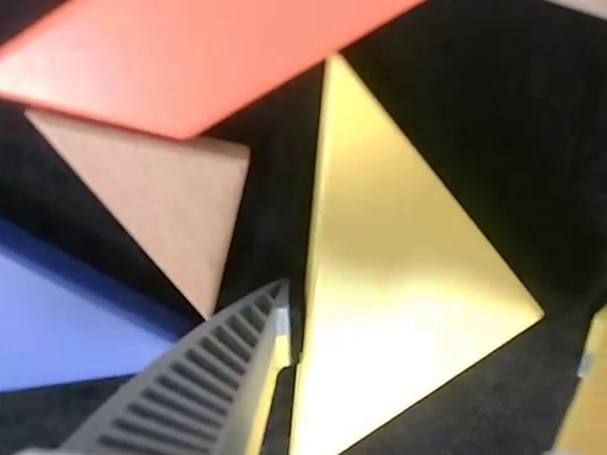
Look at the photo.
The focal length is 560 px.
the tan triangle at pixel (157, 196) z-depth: 103 millimeters
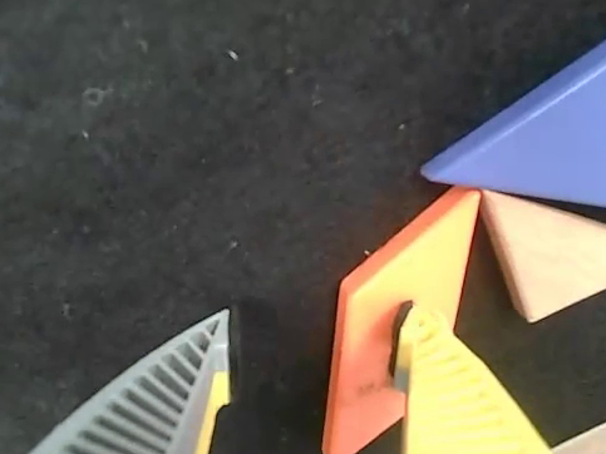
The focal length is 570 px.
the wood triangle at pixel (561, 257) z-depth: 123 millimeters
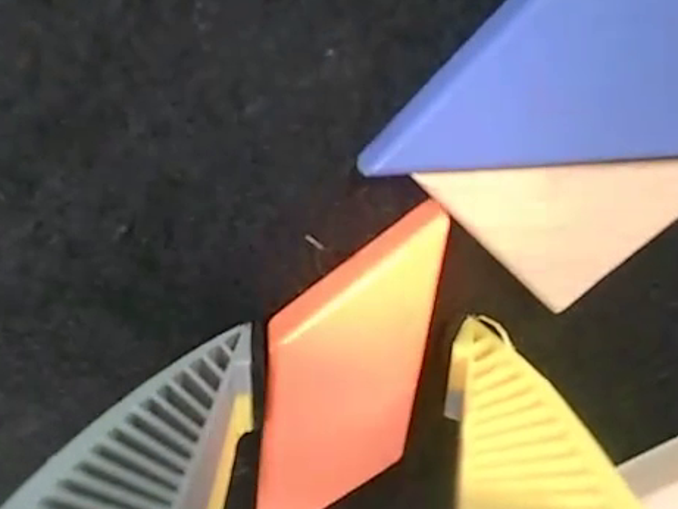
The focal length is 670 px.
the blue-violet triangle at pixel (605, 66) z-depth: 91 millimeters
